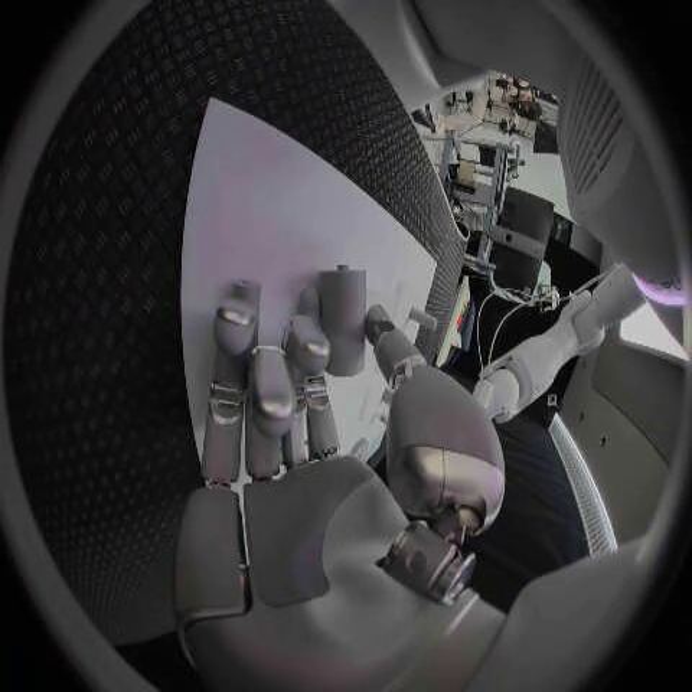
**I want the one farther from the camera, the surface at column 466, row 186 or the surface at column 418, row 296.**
The surface at column 466, row 186.

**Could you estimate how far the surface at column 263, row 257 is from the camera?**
~10.2 centimeters.

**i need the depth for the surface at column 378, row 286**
~20.1 centimeters.

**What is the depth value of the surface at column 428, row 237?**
~27.8 centimeters.

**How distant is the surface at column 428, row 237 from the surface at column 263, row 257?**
~27.6 centimeters.

